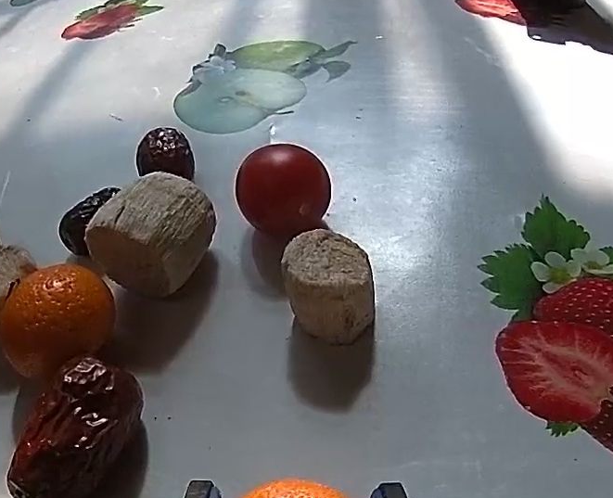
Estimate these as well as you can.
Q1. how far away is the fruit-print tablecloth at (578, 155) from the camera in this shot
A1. 207 mm.

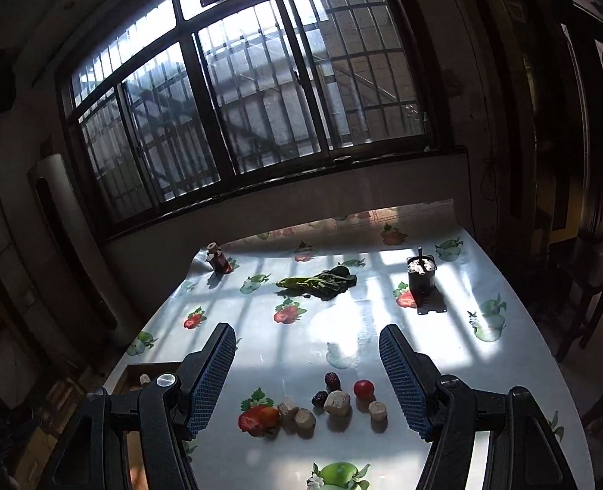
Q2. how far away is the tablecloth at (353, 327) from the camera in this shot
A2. 478 mm.

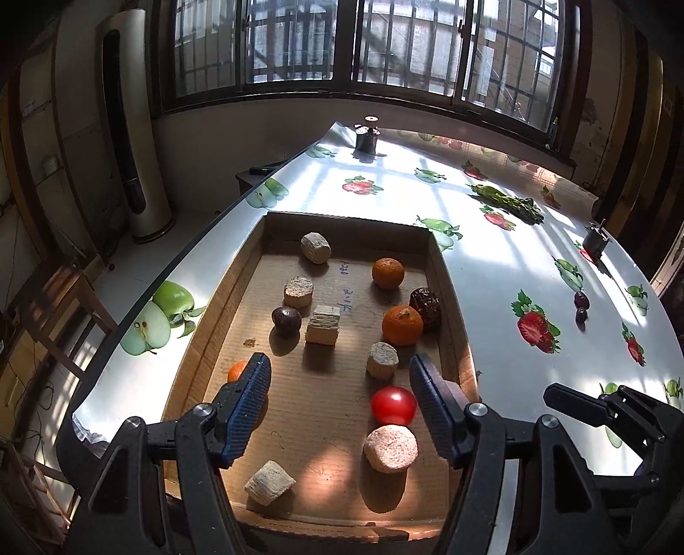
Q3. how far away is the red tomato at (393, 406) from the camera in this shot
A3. 159 mm.

